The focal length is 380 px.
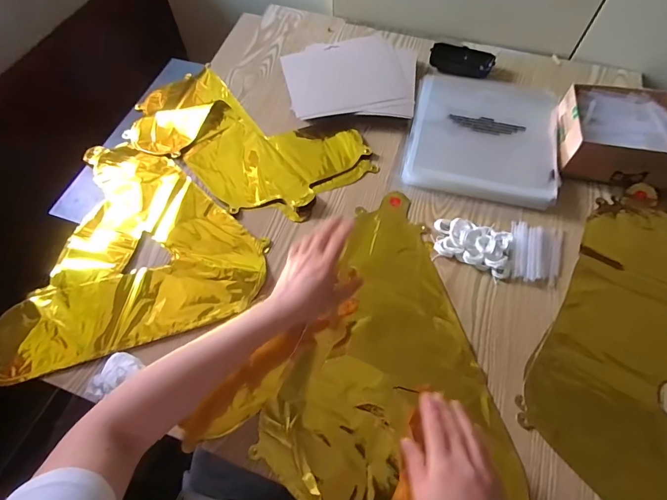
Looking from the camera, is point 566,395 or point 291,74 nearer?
point 566,395

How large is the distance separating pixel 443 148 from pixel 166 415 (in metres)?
0.523

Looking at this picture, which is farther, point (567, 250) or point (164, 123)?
point (164, 123)

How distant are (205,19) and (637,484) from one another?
1.280 metres

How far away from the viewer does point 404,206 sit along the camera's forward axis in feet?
1.898

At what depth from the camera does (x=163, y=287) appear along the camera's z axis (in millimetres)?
509

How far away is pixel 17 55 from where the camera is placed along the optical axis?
0.855m

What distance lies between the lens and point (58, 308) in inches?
19.73

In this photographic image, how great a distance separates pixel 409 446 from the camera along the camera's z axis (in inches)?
15.39

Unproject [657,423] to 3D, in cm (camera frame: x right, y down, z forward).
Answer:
(34.5, 18.5, 43.4)

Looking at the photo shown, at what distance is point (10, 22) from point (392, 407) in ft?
3.609

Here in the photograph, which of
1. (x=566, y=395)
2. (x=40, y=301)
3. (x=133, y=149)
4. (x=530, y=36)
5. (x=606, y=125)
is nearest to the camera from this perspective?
(x=566, y=395)

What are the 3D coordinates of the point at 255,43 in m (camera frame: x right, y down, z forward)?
(-0.160, -0.417, 0.767)

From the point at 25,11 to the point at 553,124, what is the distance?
3.679 feet

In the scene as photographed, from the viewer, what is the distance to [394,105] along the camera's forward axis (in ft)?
2.153

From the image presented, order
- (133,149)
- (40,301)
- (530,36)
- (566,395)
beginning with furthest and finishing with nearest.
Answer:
(530,36)
(133,149)
(40,301)
(566,395)

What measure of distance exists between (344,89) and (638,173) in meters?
0.459

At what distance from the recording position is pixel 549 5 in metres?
0.699

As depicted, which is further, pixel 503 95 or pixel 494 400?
pixel 503 95

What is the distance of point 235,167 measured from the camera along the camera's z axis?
61.3 centimetres

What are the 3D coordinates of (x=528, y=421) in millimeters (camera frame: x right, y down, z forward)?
(216, 191, 443)

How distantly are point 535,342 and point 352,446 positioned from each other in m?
0.255

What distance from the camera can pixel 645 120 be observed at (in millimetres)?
569
